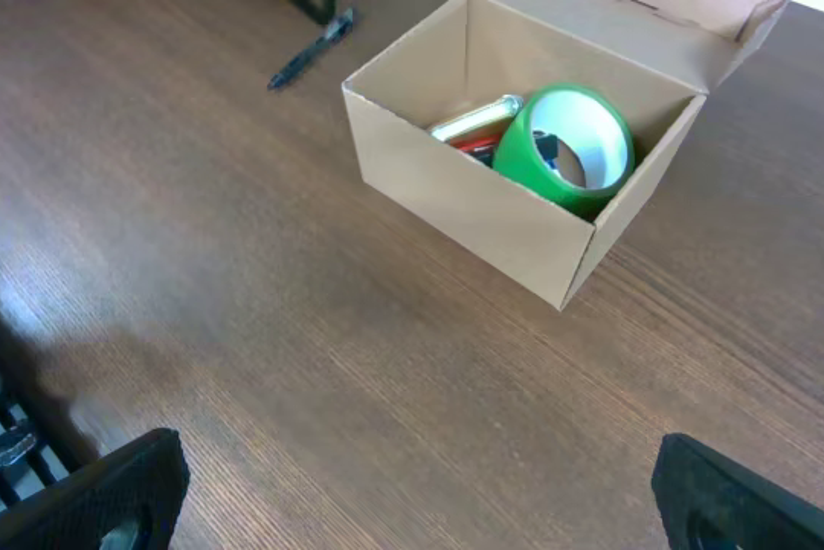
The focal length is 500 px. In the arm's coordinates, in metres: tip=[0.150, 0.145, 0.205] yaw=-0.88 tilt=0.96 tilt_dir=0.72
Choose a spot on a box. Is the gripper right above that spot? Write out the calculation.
Box: pixel (650, 52)
Where the gripper would land: (437, 527)
Offset right in the image ≈ 0.151 m
Offset up in the image ≈ 0.284 m
Image right, in the arm's axes = (cos(yaw), sin(yaw)) = (cos(-0.88), sin(-0.88)) = (0.637, -0.771)
Image up, in the arm's axes = (-sin(yaw), cos(yaw)) = (0.771, 0.637)
Move = offset right × image right + offset up × image up = 0.151 × (0.637, -0.771) + 0.284 × (0.771, 0.637) = (0.315, 0.064) m
Target = tip + move = (0.150, 0.145) + (0.315, 0.064) = (0.465, 0.209) m
Length of the move = √(0.315² + 0.064²) = 0.321 m
Lined up (within 0.02 m)? 0.321 ≥ 0.02, so no
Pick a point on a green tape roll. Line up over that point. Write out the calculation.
Green tape roll: pixel (566, 112)
Where the gripper would land: (437, 527)
Offset right in the image ≈ 0.100 m
Offset up in the image ≈ 0.272 m
Image right, in the arm's axes = (cos(yaw), sin(yaw)) = (cos(-0.88), sin(-0.88)) = (0.637, -0.771)
Image up, in the arm's axes = (-sin(yaw), cos(yaw)) = (0.771, 0.637)
Move = offset right × image right + offset up × image up = 0.100 × (0.637, -0.771) + 0.272 × (0.771, 0.637) = (0.273, 0.096) m
Target = tip + move = (0.150, 0.145) + (0.273, 0.096) = (0.423, 0.241) m
Length of the move = √(0.273² + 0.096²) = 0.289 m
Lined up to begin with (within 0.02 m)? 0.289 ≥ 0.02, so no
